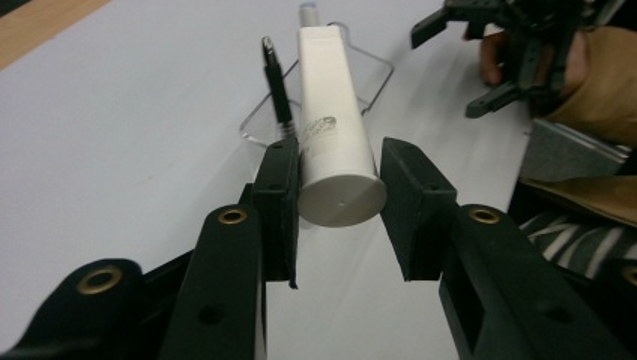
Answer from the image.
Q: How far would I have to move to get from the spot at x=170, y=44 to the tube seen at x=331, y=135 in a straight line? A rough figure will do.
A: Roughly 344 millimetres in a straight line.
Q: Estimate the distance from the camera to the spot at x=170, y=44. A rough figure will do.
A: 368 millimetres or so.
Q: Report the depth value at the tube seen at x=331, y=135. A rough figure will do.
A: I'd say 106 millimetres.
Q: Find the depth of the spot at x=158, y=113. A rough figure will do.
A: That's 325 millimetres.
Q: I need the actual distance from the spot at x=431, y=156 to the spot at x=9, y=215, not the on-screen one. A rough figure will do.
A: 378 millimetres or so.
